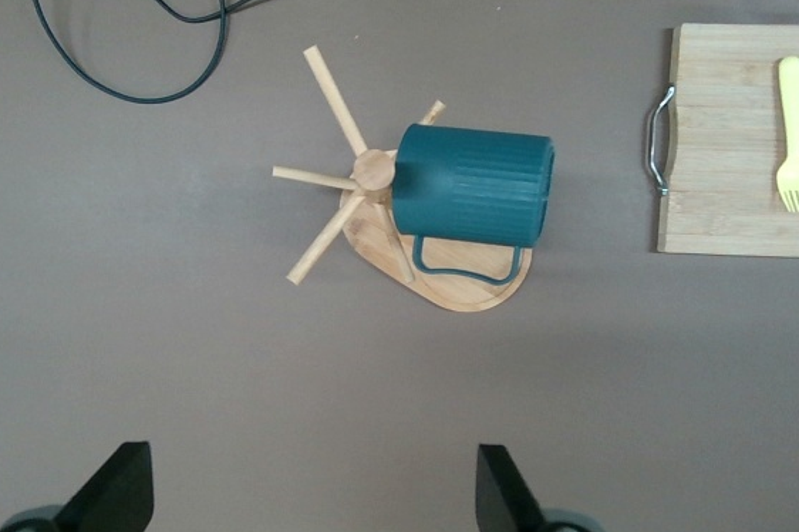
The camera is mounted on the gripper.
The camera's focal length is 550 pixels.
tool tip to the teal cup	241 mm.
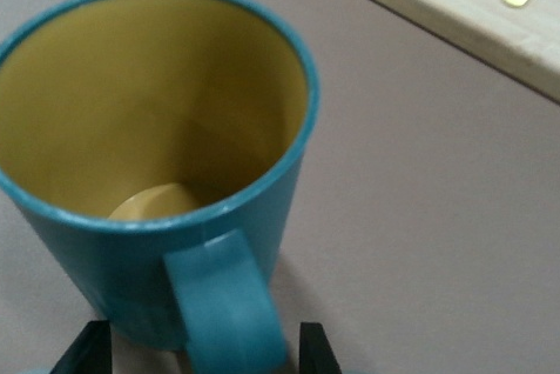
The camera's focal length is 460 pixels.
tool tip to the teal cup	90 mm.
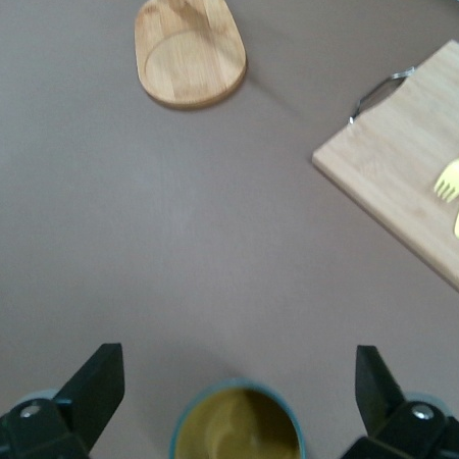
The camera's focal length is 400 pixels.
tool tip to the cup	147 mm.
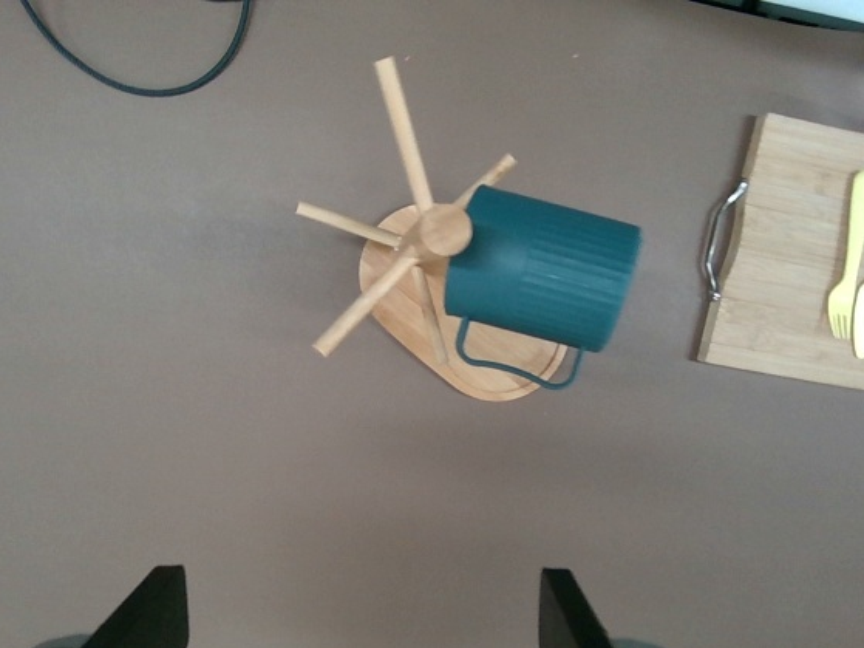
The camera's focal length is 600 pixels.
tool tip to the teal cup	213 mm.
